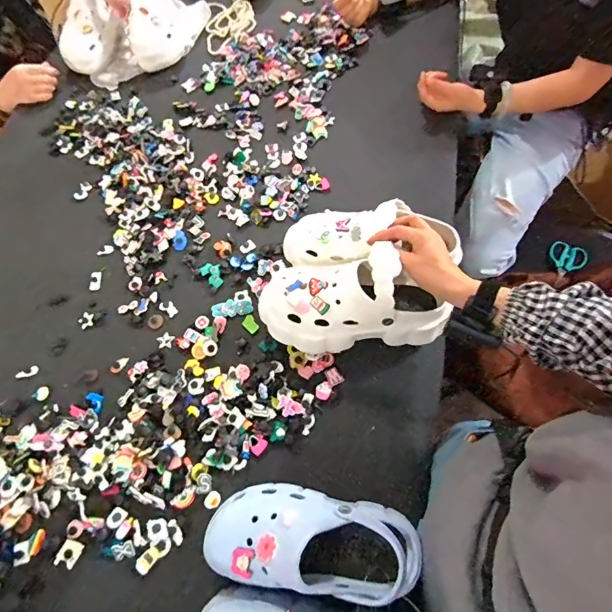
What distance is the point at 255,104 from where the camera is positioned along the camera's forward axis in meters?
0.88

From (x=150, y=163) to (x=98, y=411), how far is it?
0.48 metres

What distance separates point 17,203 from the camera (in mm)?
839

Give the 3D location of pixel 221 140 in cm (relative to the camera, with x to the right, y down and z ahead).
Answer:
(-17.3, -33.8, 84.6)

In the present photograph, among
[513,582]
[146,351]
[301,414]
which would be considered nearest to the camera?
[513,582]

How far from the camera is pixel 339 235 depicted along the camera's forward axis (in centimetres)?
62.6

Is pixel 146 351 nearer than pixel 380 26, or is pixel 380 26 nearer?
pixel 146 351

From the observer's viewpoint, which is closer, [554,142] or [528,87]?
[528,87]

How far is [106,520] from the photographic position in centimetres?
55.6

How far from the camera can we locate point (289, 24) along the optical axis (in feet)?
3.25

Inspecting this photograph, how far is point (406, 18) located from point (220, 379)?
2.906 ft

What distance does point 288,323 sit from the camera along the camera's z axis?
0.59 m

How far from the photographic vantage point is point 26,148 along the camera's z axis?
0.89m

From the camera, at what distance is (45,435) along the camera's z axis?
1.982 feet

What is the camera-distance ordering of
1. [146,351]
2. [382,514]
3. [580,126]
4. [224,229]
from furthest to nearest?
[580,126] > [224,229] > [146,351] > [382,514]

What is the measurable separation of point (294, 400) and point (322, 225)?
0.889 ft

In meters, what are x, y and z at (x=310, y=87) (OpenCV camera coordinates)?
(0.009, -0.469, 0.890)

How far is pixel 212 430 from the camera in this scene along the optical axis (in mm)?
594

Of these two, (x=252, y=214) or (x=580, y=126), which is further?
(x=580, y=126)

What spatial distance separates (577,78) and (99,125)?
37.90 inches

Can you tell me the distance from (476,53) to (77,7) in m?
1.07

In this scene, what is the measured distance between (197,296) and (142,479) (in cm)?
28.7

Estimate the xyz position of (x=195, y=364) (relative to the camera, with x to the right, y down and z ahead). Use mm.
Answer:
(-173, 90, 645)
